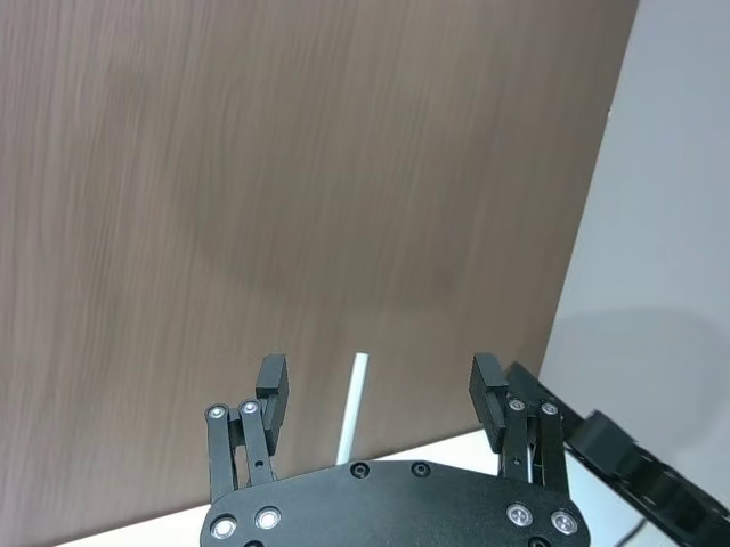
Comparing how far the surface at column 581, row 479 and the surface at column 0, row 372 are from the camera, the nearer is the surface at column 0, row 372.
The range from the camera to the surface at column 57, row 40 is 0.269 meters.
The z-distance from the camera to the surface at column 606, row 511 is 0.577 meters.
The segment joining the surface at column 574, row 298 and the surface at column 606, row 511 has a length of 0.348 meters.
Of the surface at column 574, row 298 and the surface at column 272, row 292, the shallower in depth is the surface at column 272, row 292.
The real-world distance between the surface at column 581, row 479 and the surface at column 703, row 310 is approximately 0.305 meters.
